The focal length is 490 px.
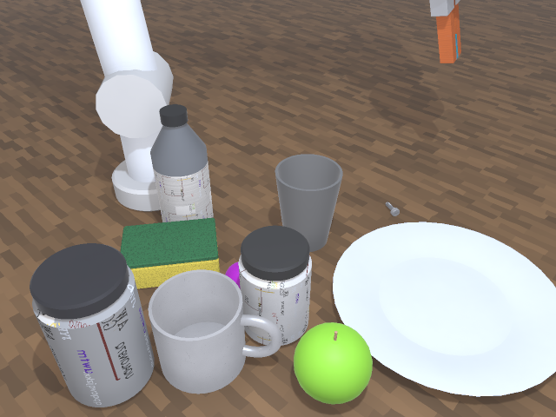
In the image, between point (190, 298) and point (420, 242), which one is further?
point (420, 242)

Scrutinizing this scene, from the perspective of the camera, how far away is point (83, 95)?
96.2cm

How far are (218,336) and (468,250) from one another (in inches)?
13.25

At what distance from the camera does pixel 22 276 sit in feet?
1.87

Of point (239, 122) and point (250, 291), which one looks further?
point (239, 122)

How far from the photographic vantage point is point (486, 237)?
60.0 centimetres

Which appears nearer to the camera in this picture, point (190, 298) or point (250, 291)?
point (250, 291)

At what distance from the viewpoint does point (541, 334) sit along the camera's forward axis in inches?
19.29

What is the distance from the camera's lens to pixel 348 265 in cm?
56.5

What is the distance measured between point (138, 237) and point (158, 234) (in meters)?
0.02

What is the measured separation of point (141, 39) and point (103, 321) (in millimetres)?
336

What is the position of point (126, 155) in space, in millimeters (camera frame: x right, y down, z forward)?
(-200, -69, 650)

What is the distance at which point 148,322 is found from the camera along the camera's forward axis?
0.52 m

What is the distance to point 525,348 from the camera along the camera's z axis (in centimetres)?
47.9

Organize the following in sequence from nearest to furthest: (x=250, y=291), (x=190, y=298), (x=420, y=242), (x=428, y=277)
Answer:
(x=250, y=291) → (x=190, y=298) → (x=428, y=277) → (x=420, y=242)

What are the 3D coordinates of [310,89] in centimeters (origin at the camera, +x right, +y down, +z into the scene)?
(6.6, -24.0, 98.9)

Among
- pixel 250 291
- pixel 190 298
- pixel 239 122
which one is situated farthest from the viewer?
pixel 239 122

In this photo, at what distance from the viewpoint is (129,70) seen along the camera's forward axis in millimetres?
567

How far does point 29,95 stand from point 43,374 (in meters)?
0.68

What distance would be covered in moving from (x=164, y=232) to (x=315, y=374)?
0.842 ft

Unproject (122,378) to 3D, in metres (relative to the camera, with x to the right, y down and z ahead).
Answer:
(-0.133, 0.146, 0.422)

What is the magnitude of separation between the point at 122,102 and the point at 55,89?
0.50 meters

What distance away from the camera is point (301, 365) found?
421 mm
